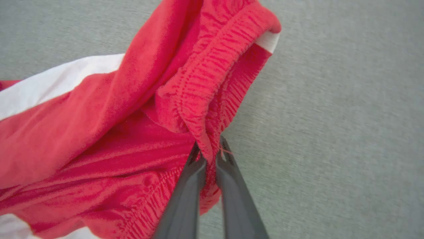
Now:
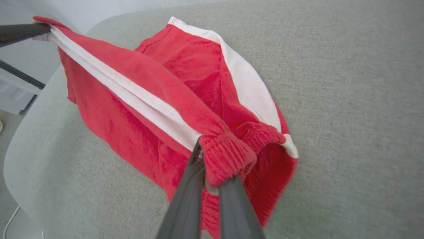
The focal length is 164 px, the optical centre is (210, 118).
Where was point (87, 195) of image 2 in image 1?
out of view
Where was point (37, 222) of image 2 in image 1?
out of view
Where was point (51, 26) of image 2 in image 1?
out of view
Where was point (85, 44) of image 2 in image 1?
out of view
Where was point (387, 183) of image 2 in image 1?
[263, 199]
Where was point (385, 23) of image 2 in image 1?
[309, 13]
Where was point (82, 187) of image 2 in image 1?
out of view
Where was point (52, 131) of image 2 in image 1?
out of view
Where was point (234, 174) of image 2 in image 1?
on the gripper
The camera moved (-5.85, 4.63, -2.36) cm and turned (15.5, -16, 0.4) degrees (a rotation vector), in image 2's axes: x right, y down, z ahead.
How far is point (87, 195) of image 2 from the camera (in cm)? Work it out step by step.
In image 1: out of view, so can't triangulate
Depth ≈ 19.8 cm
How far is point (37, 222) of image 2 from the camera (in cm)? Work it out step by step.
In image 1: out of view, so can't triangulate
Depth ≈ 21.7 cm
